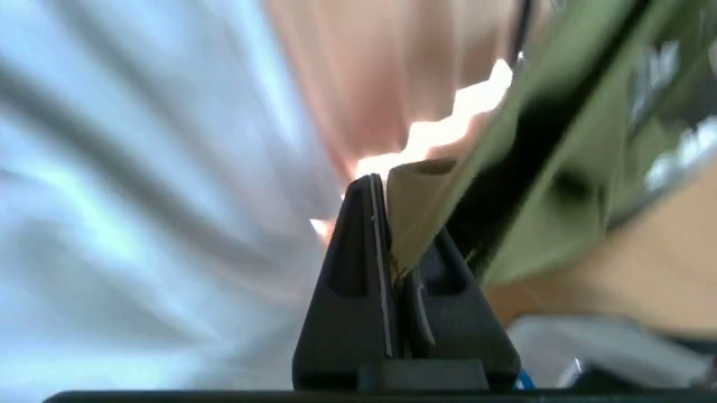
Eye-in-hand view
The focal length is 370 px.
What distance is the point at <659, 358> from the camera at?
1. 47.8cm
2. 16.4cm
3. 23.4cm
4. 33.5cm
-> 1
